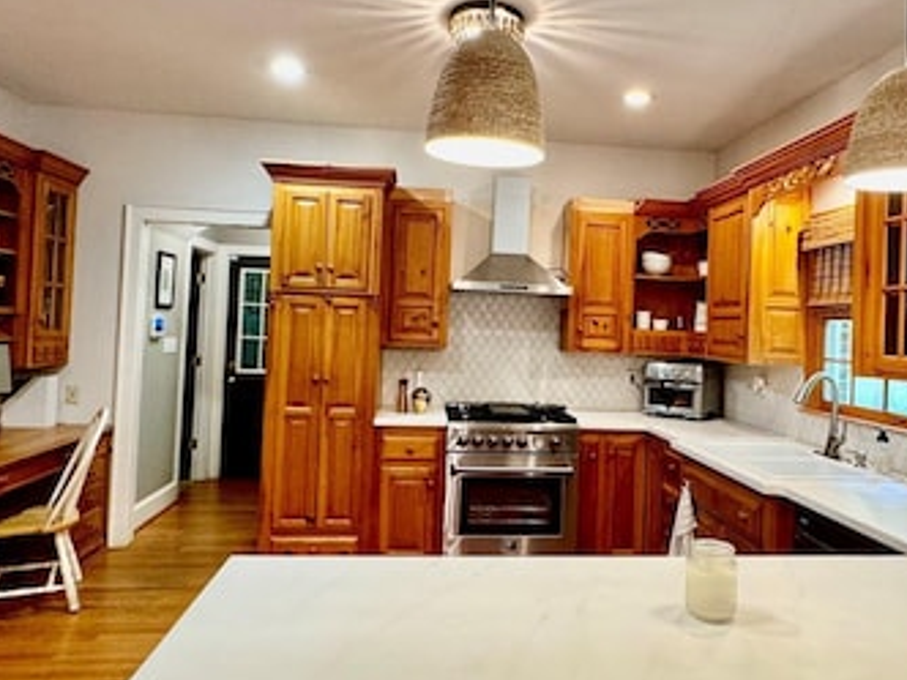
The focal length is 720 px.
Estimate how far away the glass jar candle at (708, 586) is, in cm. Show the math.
Opposite edges: (712, 538), (710, 624)
Real size ≈ 17.2 cm
Size in the image = sqrt((712 - 710)^2 + (624 - 538)^2) = 86 px
Depth = focal length * real size / size in the image = 720 * 17.2 / 86 = 144.0 cm
